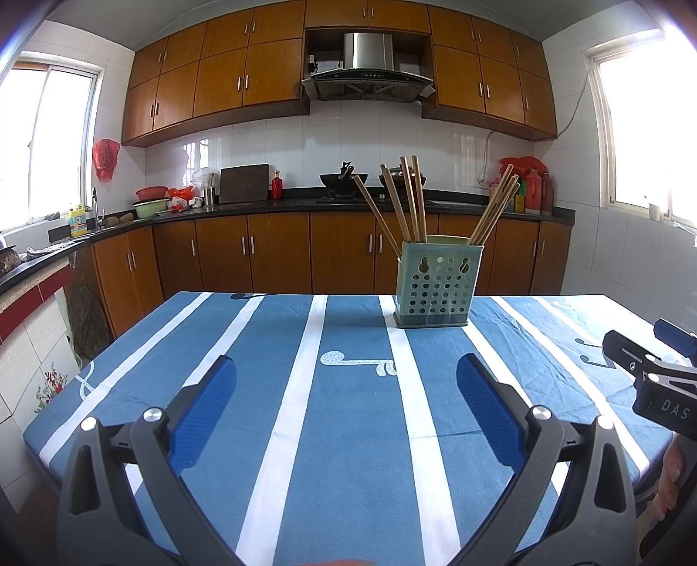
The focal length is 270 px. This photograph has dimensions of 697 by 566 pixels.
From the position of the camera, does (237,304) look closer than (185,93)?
Yes

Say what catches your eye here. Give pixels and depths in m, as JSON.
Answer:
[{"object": "kitchen counter", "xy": [283, 205], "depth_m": 1.483}, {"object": "pale green perforated utensil holder", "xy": [438, 285], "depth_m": 0.390}]

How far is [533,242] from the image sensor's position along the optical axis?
145.9cm

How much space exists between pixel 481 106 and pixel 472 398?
6.457 ft

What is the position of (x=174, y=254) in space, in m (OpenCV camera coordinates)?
(-1.136, -0.193, 1.484)

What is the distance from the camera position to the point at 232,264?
4.957 ft

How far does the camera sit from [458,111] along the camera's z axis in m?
1.437

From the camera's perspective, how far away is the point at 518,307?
479 mm

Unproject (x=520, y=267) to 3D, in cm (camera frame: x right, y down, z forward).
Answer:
(115.4, -11.3, 152.2)

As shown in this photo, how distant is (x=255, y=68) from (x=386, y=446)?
6.544ft

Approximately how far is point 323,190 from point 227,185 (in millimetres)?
751

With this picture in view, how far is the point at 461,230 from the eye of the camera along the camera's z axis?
4.764 feet

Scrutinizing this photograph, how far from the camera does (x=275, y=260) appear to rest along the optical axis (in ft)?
4.945

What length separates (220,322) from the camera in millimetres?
414

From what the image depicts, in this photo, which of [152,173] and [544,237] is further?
[152,173]

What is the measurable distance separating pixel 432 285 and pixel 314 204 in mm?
1171

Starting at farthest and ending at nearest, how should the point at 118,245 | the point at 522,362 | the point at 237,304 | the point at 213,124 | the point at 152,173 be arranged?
the point at 152,173, the point at 213,124, the point at 118,245, the point at 237,304, the point at 522,362

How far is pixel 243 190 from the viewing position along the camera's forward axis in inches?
71.27
